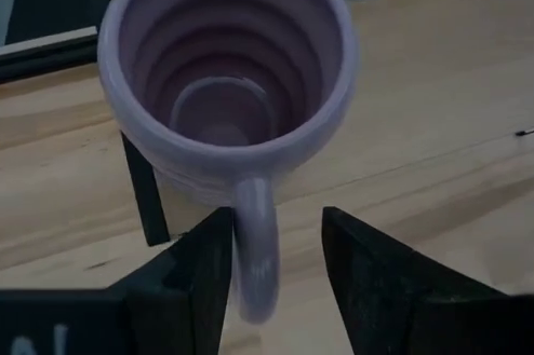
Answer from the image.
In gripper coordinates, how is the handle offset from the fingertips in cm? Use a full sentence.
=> Relative to the gripper's fingertips, the handle is positioned 0.8 centimeters to the left, 0.2 centimeters down and 0.7 centimeters back.
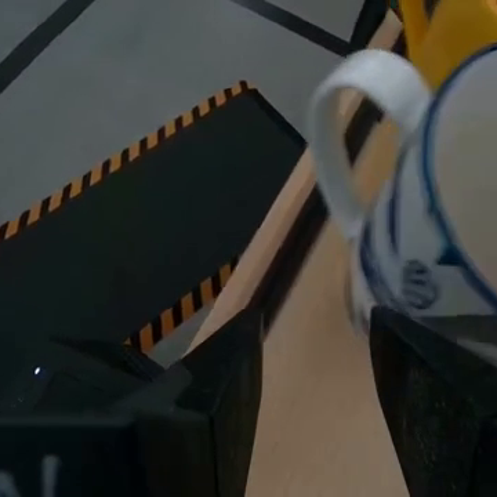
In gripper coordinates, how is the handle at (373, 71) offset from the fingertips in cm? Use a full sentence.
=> Relative to the gripper's fingertips, the handle at (373, 71) is positioned 1.4 centimeters to the right, 6.0 centimeters up and 3.3 centimeters forward.
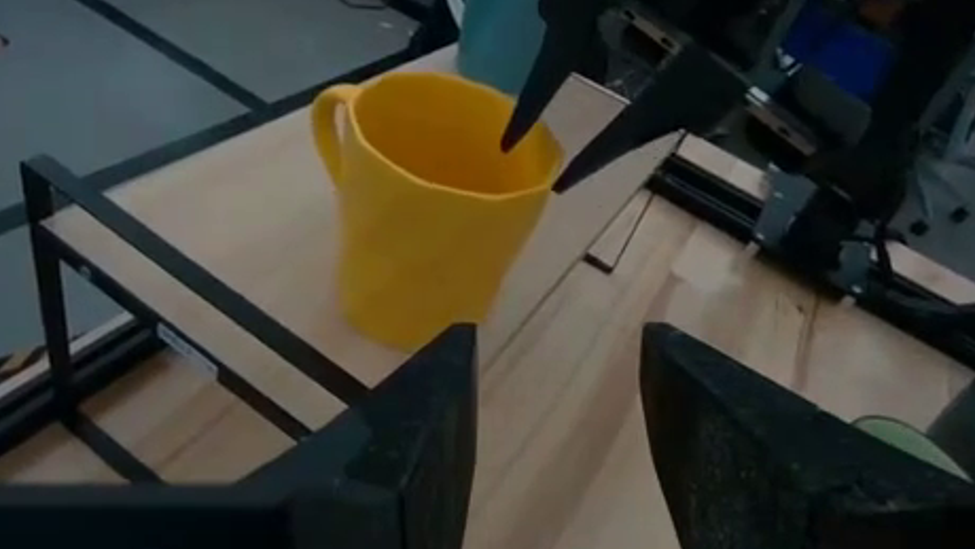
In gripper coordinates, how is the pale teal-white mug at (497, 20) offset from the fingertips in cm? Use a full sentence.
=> Relative to the gripper's fingertips, the pale teal-white mug at (497, 20) is positioned 1.7 centimeters to the left, 3.6 centimeters up and 41.6 centimeters forward.
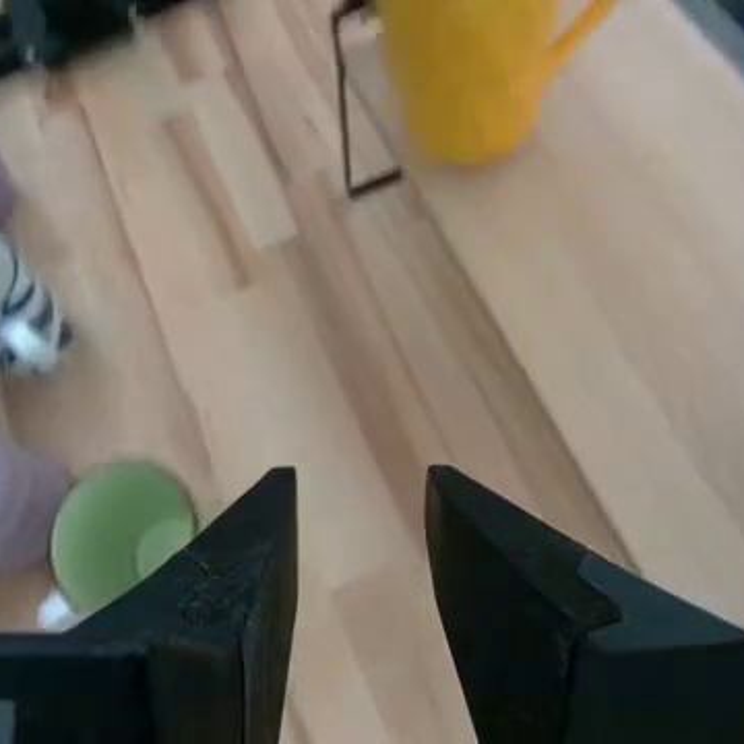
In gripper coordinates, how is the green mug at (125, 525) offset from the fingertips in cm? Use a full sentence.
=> Relative to the gripper's fingertips, the green mug at (125, 525) is positioned 12.8 centimeters to the left, 18.9 centimeters down and 27.9 centimeters forward.
